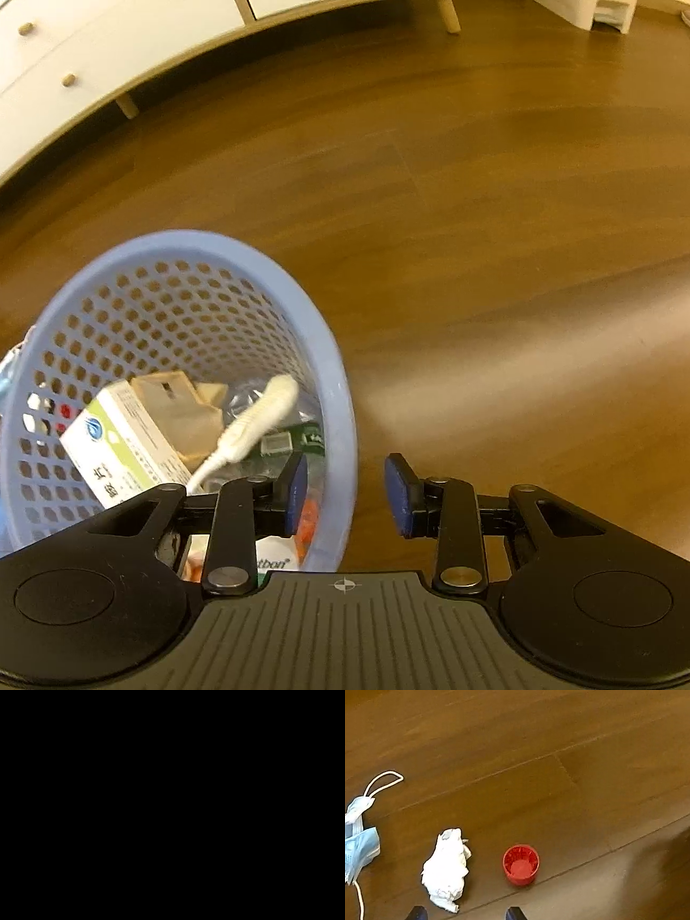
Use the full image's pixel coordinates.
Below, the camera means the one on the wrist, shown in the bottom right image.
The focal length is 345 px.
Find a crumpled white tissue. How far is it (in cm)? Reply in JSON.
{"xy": [446, 867], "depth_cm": 33.0}
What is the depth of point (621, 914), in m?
0.31
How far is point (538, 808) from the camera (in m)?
0.38
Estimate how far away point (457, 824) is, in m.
0.38
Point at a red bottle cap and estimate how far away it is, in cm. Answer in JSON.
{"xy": [521, 863], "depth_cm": 34.1}
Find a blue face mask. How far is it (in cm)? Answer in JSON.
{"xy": [355, 843], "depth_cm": 32.4}
